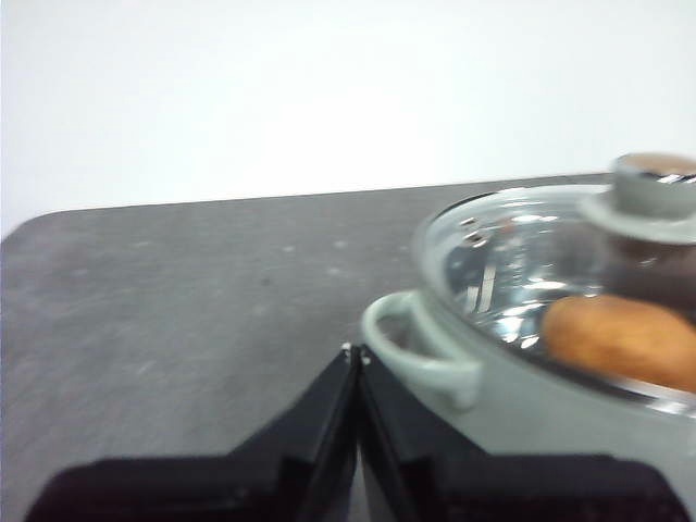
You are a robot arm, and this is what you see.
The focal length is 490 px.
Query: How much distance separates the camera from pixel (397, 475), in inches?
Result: 2.9 in.
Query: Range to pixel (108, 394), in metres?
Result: 0.378 m.
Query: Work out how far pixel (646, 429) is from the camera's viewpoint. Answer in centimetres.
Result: 17.8 cm.
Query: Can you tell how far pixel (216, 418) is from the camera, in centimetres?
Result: 35.5 cm.
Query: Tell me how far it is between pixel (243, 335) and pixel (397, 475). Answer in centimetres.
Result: 38.7 cm.
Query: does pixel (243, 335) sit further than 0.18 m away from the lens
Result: Yes.
